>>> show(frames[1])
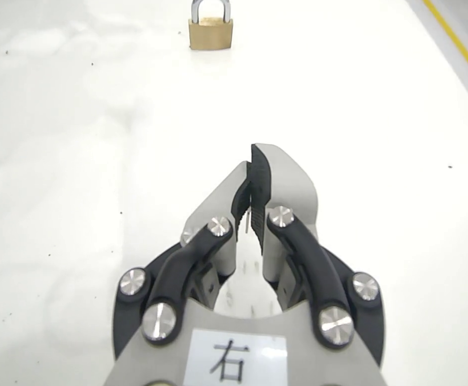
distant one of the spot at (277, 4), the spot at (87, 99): the spot at (277, 4)
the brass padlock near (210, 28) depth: 21.9cm
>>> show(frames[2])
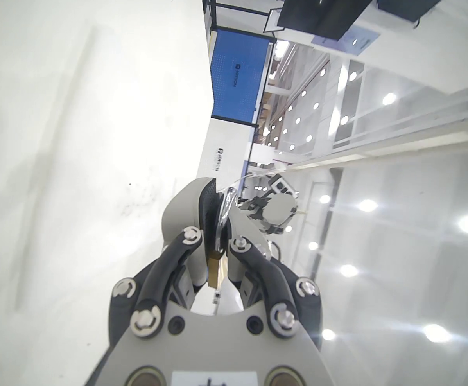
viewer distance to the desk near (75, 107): 11.2cm
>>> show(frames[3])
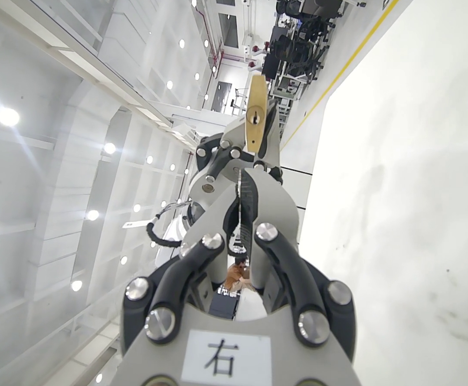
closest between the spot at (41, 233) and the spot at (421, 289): the spot at (421, 289)
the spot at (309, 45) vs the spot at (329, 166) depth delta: 354.0cm
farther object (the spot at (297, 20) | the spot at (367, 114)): the spot at (297, 20)
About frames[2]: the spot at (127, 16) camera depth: 13.6cm
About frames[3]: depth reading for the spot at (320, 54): 385.1cm
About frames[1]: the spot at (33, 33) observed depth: 23.3cm
